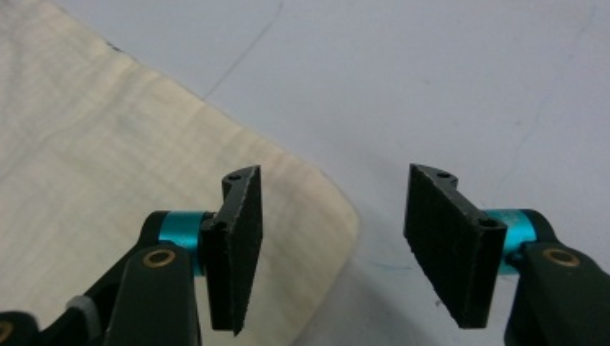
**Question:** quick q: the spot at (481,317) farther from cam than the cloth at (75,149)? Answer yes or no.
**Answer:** no

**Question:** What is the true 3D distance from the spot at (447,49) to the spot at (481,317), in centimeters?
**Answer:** Roughly 12.4 cm.

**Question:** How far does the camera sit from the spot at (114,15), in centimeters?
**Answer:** About 20.6 cm.

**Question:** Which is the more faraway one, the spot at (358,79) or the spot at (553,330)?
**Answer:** the spot at (358,79)

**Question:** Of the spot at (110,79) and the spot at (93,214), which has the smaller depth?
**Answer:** The closer one is the spot at (93,214).

